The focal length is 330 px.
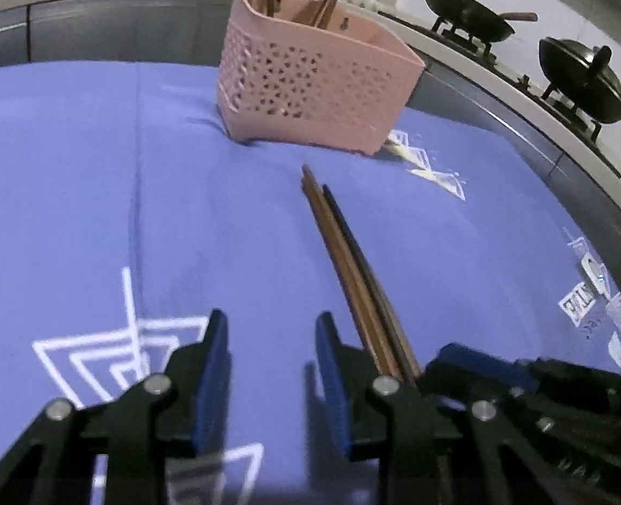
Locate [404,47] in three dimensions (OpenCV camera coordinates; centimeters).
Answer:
(9.8, -19.7, 27.2)

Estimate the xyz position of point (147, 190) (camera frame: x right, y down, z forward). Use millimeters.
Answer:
(-99, -38, 185)

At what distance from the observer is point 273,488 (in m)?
0.112

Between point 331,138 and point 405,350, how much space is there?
193 millimetres

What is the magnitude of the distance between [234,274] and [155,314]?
47 millimetres

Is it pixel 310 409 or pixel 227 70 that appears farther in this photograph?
pixel 227 70

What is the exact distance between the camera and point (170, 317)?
14.2 centimetres

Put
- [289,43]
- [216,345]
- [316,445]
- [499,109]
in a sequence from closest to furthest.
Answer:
[216,345], [316,445], [289,43], [499,109]

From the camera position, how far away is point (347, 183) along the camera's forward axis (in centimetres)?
25.9

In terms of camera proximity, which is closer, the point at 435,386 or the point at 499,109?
the point at 435,386

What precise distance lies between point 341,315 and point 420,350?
0.054 metres

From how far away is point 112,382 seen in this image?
11.3 cm

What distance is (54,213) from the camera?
148mm

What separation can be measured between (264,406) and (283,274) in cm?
7.4

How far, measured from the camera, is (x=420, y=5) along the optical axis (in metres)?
1.014

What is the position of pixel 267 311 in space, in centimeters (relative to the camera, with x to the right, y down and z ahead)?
(-2.1, 2.9, 16.5)

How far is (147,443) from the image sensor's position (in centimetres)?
5.7

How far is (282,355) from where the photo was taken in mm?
152

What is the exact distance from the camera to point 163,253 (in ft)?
0.531

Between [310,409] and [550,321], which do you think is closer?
[310,409]

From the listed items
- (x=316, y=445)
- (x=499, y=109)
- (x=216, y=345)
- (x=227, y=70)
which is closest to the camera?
(x=216, y=345)

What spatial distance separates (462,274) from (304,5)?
27.4 centimetres

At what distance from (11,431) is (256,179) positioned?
21.2 centimetres
